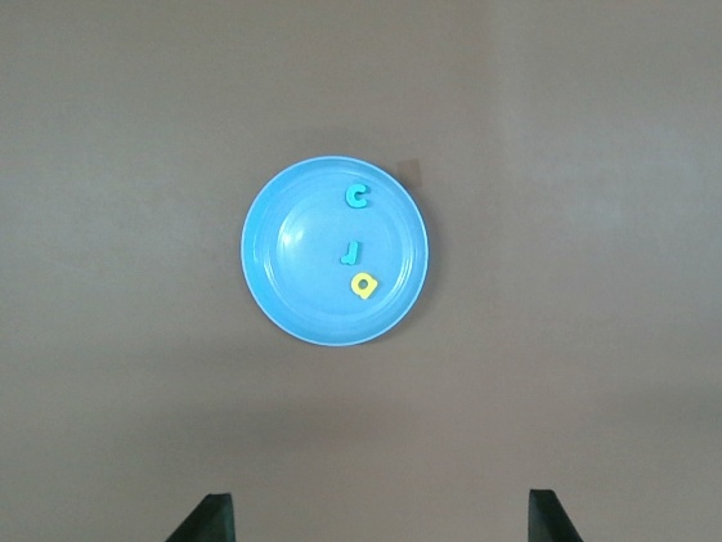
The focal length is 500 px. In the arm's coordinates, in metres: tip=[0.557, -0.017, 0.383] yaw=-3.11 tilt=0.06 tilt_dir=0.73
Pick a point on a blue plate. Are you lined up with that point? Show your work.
Blue plate: at (332, 243)
Spot straight below the gripper: (424, 325)
Offset right in the image: about -0.097 m
Offset up in the image: about 0.090 m
Image right, in the arm's axes = (cos(yaw), sin(yaw)) = (cos(-3.11), sin(-3.11)) = (-1.000, -0.032)
Image up, in the arm's axes = (-sin(yaw), cos(yaw)) = (0.032, -1.000)
Move = offset right * image right + offset up * image up = -0.097 * (-1.000, -0.032) + 0.090 * (0.032, -1.000) = (0.100, -0.087) m
Target = tip + move = (0.557, -0.017) + (0.100, -0.087) = (0.657, -0.104) m
Distance to move = sqrt(0.100^2 + (-0.087)^2) = 0.133 m
Lined up (within 0.02 m)? 0.133 >= 0.02, so no
